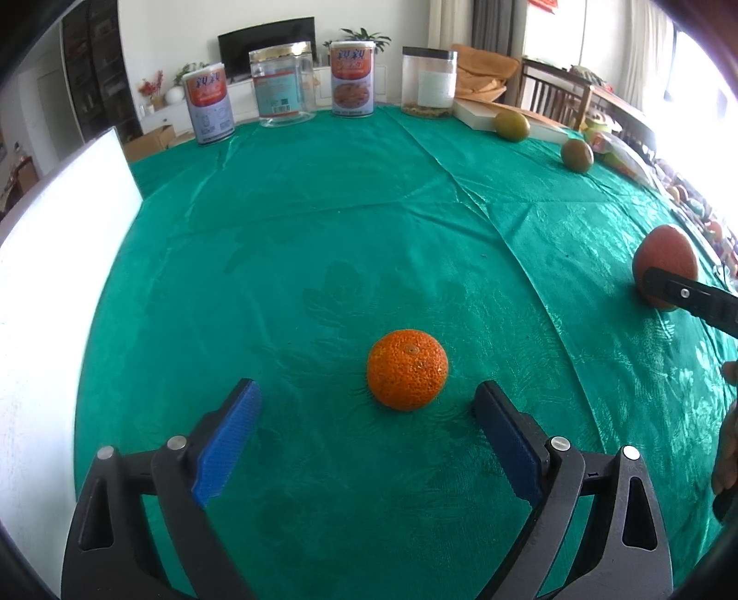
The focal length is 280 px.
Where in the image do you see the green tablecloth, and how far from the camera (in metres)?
[322,230], 0.181 metres

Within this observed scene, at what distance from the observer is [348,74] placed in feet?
0.964

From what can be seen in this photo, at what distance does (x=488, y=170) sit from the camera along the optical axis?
0.246 meters

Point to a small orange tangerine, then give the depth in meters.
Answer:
(407, 369), 0.099 meters

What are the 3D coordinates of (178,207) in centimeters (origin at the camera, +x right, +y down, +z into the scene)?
(-17.5, -9.1, 21.3)

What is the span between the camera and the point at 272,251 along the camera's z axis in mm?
170

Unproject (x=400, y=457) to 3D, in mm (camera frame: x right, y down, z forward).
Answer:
(14, 59, 100)

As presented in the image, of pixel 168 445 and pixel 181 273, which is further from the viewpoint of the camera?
pixel 181 273

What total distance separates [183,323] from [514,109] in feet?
1.896

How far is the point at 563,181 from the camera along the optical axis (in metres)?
0.250

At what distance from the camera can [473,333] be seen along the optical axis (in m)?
0.134

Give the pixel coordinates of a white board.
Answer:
[60, 258]

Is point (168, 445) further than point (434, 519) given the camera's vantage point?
No

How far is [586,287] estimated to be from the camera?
0.152 m

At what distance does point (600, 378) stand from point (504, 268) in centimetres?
9.0

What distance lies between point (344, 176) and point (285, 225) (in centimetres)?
7.8

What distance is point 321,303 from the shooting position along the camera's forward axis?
146 millimetres

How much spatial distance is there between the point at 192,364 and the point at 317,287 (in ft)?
0.257

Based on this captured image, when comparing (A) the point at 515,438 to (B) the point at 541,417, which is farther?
(B) the point at 541,417

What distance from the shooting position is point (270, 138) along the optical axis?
0.305 m
